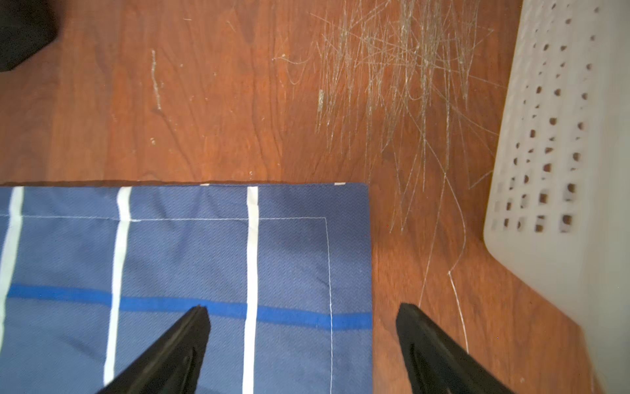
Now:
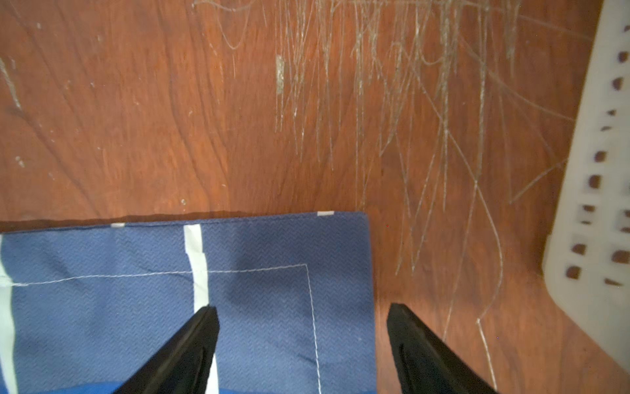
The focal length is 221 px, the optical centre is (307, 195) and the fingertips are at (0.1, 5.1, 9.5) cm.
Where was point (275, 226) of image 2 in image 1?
[306, 191]
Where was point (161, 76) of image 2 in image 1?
[248, 97]
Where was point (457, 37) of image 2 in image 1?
[431, 85]
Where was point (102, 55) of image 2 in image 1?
[215, 83]
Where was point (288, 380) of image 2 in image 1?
[309, 298]
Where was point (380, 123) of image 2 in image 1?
[382, 132]
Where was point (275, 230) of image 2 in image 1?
[305, 193]
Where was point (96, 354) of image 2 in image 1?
[174, 275]
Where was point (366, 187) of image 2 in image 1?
[371, 172]
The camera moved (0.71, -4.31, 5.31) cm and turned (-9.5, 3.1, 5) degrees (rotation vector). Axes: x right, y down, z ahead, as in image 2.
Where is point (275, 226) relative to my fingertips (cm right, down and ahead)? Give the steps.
Same point in image 1: (306, 191)
Lens distortion: small
Corrected for the turn = (306, 191) rotated by (9.5, -3.1, -5) degrees = (292, 155)
Parallax in y = 155 − 226 = -71 px
Pixels from centre = 155 − 195 = -40 px
Depth = (focal length × move down − pixels from centre × move ahead) / parallax = (221 × (-4.31) − (-40) × 5.31) / (-71) = (-952.51 − (-212.4)) / (-71) = -740.11 / (-71) = 10.4 cm
Right of the camera = (x − centre x) × depth / focal length = (275 − 307) × 10.4 / 221 = -1.5 cm
Down from the camera = (y − centre y) × depth / focal length = (226 − 195) × 10.4 / 221 = 1.5 cm
From the fingertips = (right, down, depth) − fingertips = (-1.5, 1.5, 10.4) − (0.1, 5.1, 9.5) = (-1.6, -3.6, 0.9) cm
Between the fingers? no
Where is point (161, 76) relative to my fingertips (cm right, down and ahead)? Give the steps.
Same point in image 1: (248, 97)
Lens distortion: small
Corrected for the turn = (248, 97) rotated by (9.5, -3.1, -5) degrees = (218, 54)
Parallax in x = 218 − 161 = 57 px
Pixels from centre = 218 − 307 = -89 px
Depth = (focal length × move right − pixels from centre × move ahead) / parallax = (221 × 0.71 − (-89) × 5.31) / 57 = (156.91 − (-472.59)) / 57 = 629.5 / 57 = 11.0 cm
Right of the camera ≈ -7.2 cm
Down from the camera ≈ -5.5 cm
From the fingertips = (right, down, depth) − fingertips = (-7.2, -5.5, 11.0) − (0.1, 5.1, 9.5) = (-7.3, -10.6, 1.5) cm
Between the fingers? no
